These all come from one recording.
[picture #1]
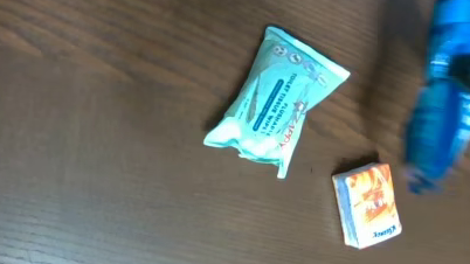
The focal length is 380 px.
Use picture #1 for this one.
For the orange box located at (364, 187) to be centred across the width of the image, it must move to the left.
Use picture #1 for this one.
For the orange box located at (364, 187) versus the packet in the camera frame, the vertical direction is down.
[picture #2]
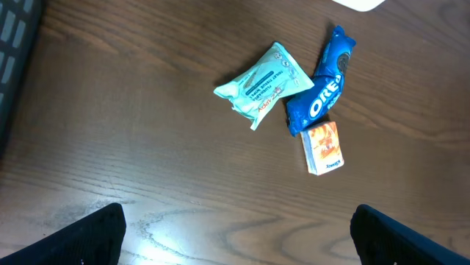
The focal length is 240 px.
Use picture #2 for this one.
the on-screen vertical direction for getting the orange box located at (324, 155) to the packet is up
